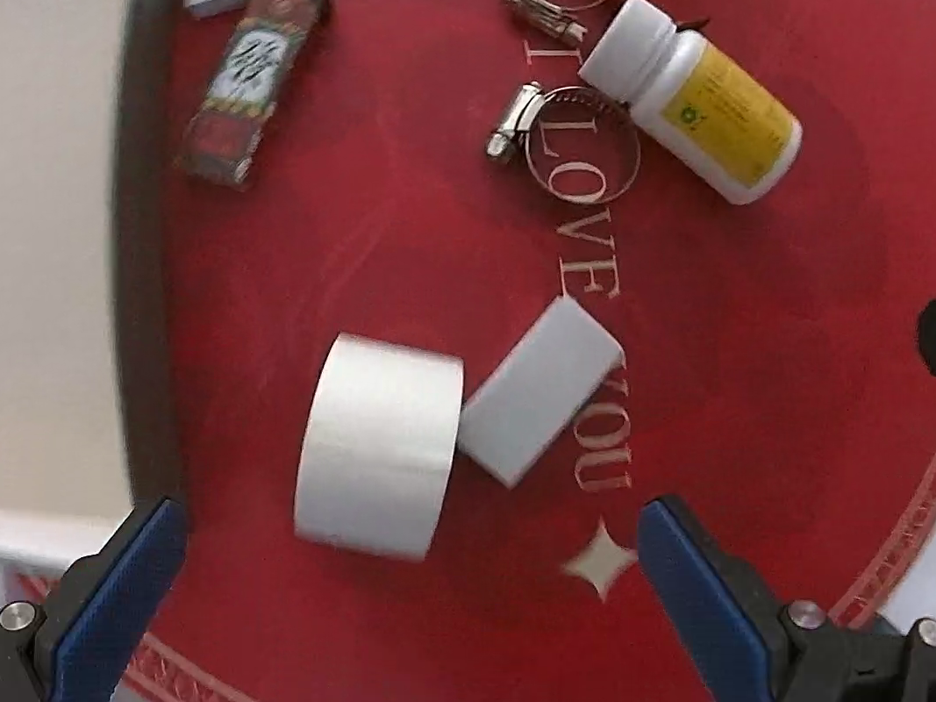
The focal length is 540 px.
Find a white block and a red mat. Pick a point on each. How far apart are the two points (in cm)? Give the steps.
White block: pixel (538, 392), depth ≈ 15.0 cm
Red mat: pixel (336, 239), depth ≈ 15.6 cm
Gap in the image plane ≈ 7.4 cm
Depth gap = 15.6 - 15.0 = 0.6 cm
Straight-line distance = √(gap in the image plane² + depth gap²) = √(7.4² + 0.6²) = 7.4 cm
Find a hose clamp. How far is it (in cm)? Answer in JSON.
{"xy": [570, 136], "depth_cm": 15.3}
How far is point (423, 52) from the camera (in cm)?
15.3
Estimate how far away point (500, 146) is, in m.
0.15
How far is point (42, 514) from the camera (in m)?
0.16
